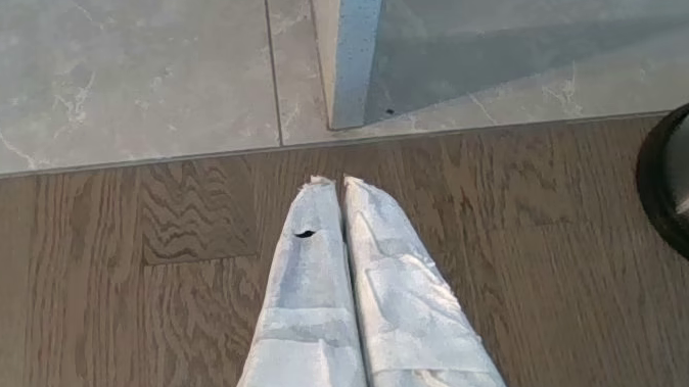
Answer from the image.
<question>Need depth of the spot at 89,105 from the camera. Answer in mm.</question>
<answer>823 mm</answer>
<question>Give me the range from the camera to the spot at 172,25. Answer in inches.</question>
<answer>35.0 in</answer>
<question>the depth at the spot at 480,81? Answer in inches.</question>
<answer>34.4 in</answer>
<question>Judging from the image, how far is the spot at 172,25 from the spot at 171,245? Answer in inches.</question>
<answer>12.7 in</answer>
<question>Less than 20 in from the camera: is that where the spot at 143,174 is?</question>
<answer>No</answer>
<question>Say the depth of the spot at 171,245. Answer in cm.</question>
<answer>74.4 cm</answer>
